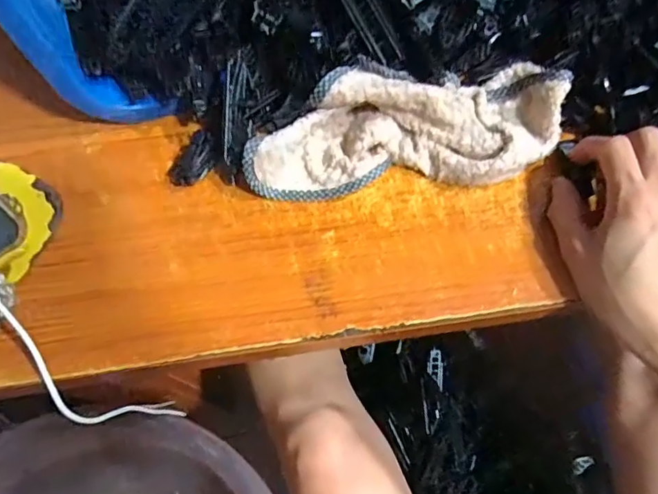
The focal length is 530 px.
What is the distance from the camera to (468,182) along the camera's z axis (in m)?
0.332

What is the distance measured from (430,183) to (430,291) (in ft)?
0.251

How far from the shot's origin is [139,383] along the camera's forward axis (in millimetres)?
585

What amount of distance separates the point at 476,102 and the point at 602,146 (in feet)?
0.287

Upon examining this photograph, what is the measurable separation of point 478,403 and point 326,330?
41.3 centimetres

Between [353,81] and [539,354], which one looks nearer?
[353,81]

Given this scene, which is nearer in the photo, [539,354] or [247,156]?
[247,156]

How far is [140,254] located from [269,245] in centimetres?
8.1

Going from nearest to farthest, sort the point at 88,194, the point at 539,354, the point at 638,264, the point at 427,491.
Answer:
the point at 638,264 → the point at 88,194 → the point at 427,491 → the point at 539,354

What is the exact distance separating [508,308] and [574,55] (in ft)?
0.567

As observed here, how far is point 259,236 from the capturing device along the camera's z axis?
0.340m

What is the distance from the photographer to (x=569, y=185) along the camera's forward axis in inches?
12.63

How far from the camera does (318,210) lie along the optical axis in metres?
0.345

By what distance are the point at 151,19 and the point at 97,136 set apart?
91 mm

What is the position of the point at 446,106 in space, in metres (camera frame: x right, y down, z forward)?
(0.076, -0.091, 0.337)

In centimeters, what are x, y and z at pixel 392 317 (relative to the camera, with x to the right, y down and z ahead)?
(3.8, 4.2, 31.2)

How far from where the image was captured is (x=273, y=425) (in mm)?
508

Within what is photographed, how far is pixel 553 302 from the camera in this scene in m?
0.306

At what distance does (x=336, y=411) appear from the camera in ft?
1.564

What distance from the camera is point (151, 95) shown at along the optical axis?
36.3cm

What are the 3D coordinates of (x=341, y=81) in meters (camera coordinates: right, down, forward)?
(0.008, -0.101, 0.324)

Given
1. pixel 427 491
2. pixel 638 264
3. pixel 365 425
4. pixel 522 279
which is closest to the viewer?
pixel 638 264

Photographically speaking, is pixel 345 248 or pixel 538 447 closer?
pixel 345 248
